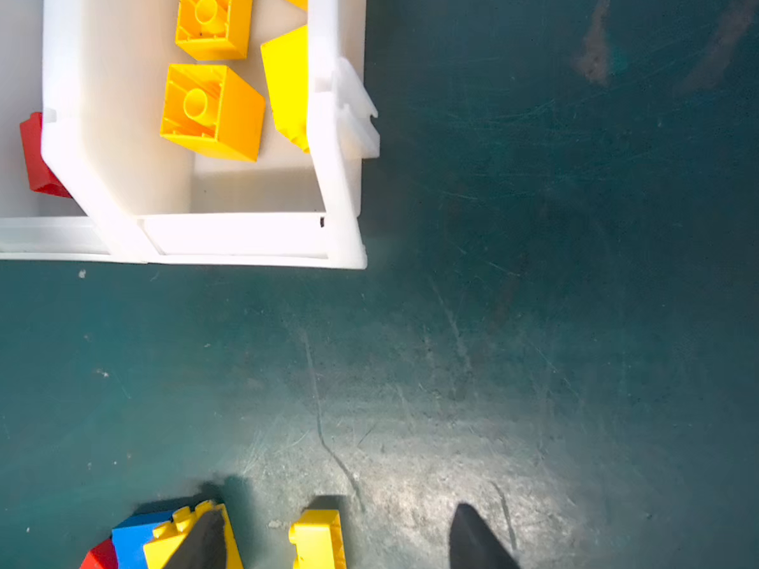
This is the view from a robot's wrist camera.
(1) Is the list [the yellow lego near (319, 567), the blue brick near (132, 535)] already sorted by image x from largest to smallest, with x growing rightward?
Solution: yes
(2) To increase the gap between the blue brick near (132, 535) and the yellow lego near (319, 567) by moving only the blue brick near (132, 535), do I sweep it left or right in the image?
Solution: left
